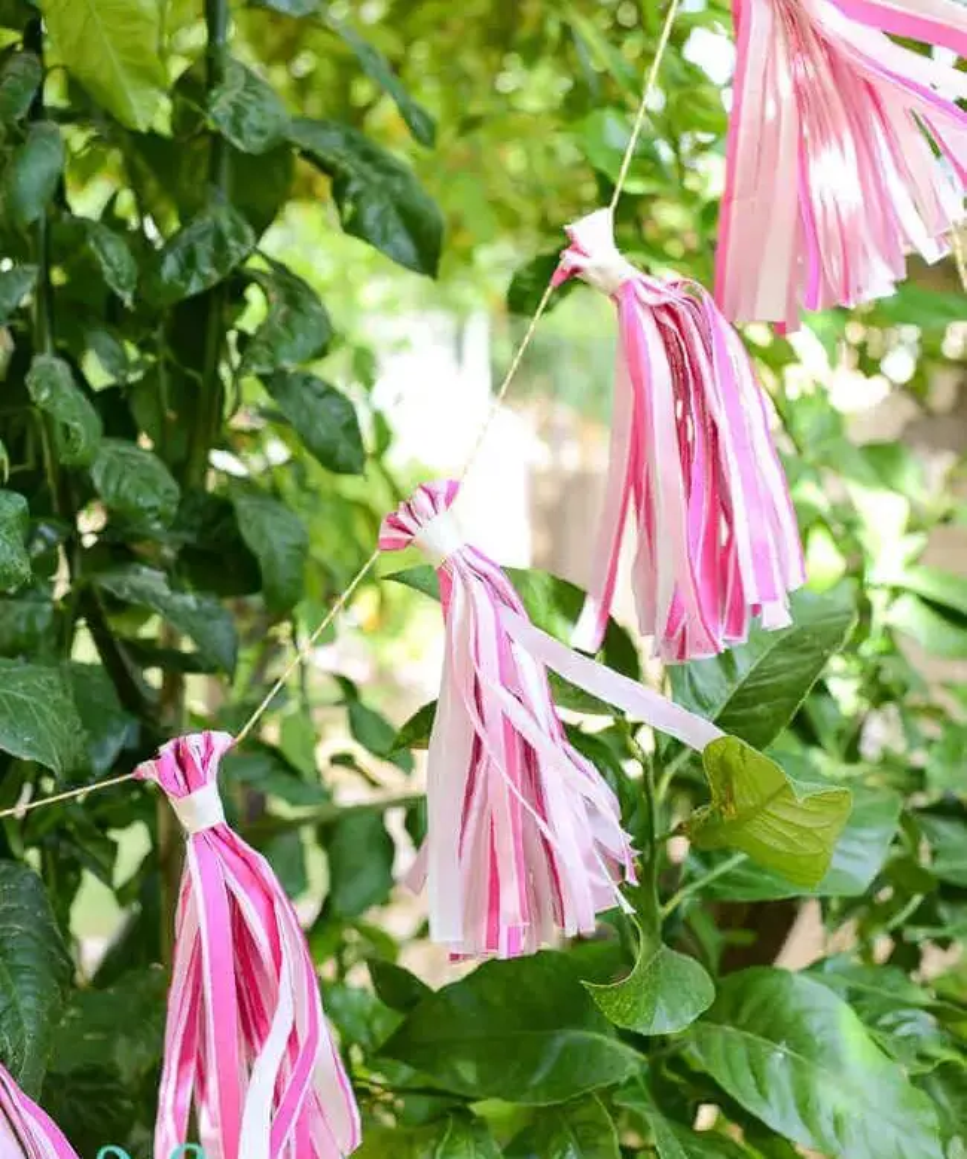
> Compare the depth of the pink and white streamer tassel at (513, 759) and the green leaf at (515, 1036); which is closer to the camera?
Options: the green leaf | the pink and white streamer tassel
the pink and white streamer tassel
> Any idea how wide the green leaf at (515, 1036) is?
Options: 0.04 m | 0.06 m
0.06 m
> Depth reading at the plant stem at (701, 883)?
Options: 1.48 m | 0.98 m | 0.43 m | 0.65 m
0.98 m
